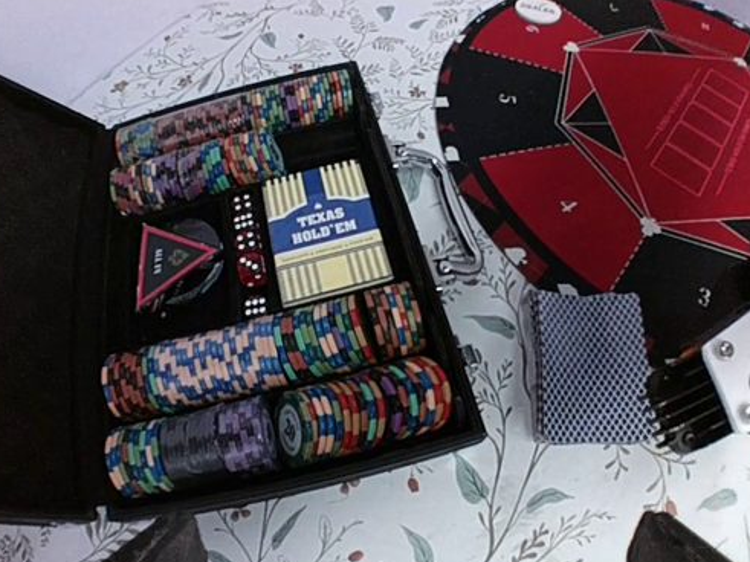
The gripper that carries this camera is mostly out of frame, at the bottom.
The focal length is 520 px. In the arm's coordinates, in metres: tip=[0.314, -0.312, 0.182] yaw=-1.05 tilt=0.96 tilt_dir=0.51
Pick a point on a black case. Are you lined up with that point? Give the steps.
Black case: at (34, 252)
Spot straight below the gripper: (413, 551)
Error right in the picture: about -0.237 m
Error up in the picture: about 0.145 m
Picture right, in the arm's axes = (cos(yaw), sin(yaw)) = (cos(-1.05), sin(-1.05)) = (0.498, -0.867)
Picture up, in the arm's axes = (-sin(yaw), cos(yaw)) = (0.867, 0.498)
Move = error right * picture right + error up * picture up = -0.237 * (0.498, -0.867) + 0.145 * (0.867, 0.498) = (0.008, 0.278) m
Target = tip + move = (0.314, -0.312) + (0.008, 0.278) = (0.322, -0.034) m
Length of the move = sqrt(0.008^2 + 0.278^2) = 0.278 m
Lined up (within 0.02 m)? 0.278 >= 0.02, so no
